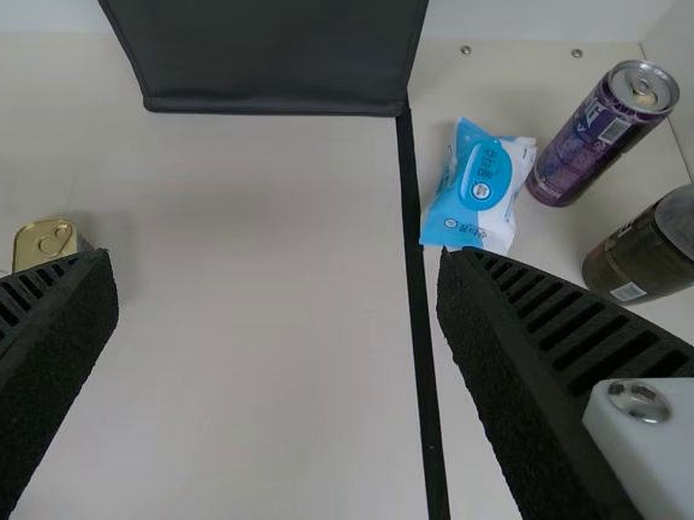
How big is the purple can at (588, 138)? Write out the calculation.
Actual size ≈ 15.7 cm
Edge pixels: (530, 191), (664, 70)
Size in the image = √((664 - 530)² + (191 - 70)²) = 181 px
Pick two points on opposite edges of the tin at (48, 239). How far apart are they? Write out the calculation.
Actual size ≈ 5.7 cm
Edge pixels: (13, 251), (77, 230)
Size in the image = √((77 - 13)² + (251 - 230)²) = 67 px
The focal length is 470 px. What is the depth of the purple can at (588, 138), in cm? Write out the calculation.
Distance from the camera = focal length × actual size / size in the image = 470 × 15.7 / 181 = 40.8 cm
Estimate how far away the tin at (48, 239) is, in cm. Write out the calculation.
Distance from the camera = focal length × actual size / size in the image = 470 × 5.7 / 67 = 40.0 cm
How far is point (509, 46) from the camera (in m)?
0.598
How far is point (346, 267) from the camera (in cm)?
46.6
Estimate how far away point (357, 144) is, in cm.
52.8
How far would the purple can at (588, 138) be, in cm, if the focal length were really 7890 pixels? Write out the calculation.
Distance from the camera = focal length × actual size / size in the image = 7890 × 15.7 / 181 = 684.4 cm
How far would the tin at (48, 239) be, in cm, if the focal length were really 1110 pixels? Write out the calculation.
Distance from the camera = focal length × actual size / size in the image = 1110 × 5.7 / 67 = 94.4 cm
